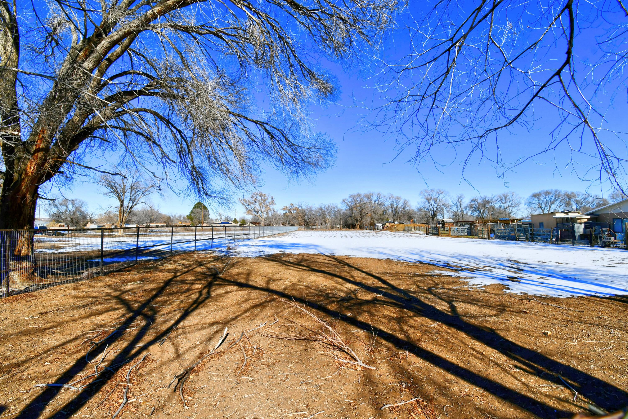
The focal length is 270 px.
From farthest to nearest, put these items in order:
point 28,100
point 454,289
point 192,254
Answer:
point 192,254 → point 454,289 → point 28,100

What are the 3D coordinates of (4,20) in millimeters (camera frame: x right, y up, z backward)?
(-6492, 3964, -5645)

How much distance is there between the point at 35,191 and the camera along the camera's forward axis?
22.1 feet

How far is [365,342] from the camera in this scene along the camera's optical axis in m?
3.86

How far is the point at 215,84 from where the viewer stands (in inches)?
228

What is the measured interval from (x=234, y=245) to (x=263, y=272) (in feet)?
34.7

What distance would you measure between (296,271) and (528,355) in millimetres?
5934

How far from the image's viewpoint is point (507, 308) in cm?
511

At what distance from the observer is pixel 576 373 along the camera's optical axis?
3145mm

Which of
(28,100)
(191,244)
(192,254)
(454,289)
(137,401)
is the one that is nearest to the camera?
(137,401)

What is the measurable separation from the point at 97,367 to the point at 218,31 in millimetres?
6452

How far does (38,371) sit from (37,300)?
10.7 ft

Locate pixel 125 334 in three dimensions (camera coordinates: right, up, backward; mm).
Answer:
(-2832, -1875, -4051)

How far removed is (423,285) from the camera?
22.6ft

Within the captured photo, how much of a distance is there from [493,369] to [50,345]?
19.0ft

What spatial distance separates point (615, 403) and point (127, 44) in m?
10.1

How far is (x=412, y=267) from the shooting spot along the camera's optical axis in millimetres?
9586

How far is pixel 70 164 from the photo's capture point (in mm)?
6805

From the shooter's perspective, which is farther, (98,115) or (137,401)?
(98,115)

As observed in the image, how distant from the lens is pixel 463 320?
4.56m

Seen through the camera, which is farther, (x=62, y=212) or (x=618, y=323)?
(x=62, y=212)

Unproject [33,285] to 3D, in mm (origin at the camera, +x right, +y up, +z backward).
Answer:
(-6599, -1773, -6328)

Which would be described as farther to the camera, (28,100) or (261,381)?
(28,100)
